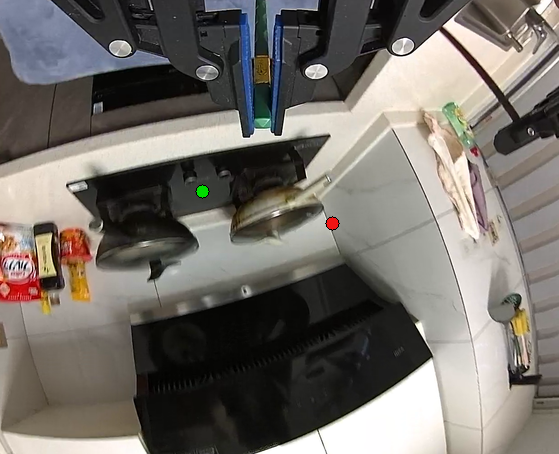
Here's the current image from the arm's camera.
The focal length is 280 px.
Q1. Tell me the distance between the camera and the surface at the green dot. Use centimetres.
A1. 88.2

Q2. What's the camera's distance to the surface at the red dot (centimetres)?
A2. 125.8

